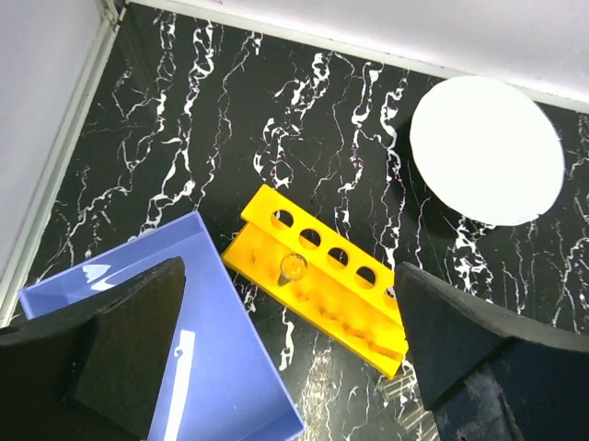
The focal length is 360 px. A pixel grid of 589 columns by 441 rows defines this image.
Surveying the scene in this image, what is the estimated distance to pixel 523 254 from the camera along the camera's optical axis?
18.26 inches

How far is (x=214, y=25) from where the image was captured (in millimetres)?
489

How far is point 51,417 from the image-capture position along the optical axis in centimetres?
6.9

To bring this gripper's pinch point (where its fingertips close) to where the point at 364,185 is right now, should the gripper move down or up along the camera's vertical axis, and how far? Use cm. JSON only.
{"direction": "up", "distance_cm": 6.9}

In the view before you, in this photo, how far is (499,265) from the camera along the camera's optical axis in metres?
0.456

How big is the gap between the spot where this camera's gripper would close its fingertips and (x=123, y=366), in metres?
0.072

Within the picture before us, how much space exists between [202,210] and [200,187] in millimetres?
29

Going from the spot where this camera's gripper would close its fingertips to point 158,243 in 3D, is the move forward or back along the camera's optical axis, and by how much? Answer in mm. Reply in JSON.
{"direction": "forward", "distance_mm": 224}

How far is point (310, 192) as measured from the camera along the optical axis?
0.446m

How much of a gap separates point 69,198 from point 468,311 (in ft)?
1.438

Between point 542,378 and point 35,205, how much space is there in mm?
476

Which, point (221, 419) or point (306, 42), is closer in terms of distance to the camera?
point (221, 419)

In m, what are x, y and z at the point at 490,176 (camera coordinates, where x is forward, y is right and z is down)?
(0.470, 0.257, -0.062)

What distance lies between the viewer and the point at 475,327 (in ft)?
0.279

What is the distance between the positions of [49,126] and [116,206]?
118 millimetres

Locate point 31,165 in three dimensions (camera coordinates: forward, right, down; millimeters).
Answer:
(390, -290, -64)

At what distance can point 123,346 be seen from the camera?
0.312 ft

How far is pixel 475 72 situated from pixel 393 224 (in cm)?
28.1

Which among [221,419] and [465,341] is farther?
[221,419]

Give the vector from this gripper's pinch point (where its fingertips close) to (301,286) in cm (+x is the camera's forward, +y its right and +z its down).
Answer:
(25.0, 0.8, 5.0)

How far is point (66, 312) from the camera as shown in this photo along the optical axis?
0.288 ft

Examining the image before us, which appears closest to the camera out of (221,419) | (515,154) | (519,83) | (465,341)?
(465,341)

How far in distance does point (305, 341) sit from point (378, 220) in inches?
6.73

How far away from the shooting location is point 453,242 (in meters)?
0.455

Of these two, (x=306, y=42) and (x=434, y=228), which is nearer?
(x=434, y=228)

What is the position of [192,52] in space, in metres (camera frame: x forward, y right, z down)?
(0.473, -0.137, -0.228)

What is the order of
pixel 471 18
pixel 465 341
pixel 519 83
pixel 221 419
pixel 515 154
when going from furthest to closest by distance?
1. pixel 519 83
2. pixel 515 154
3. pixel 471 18
4. pixel 221 419
5. pixel 465 341
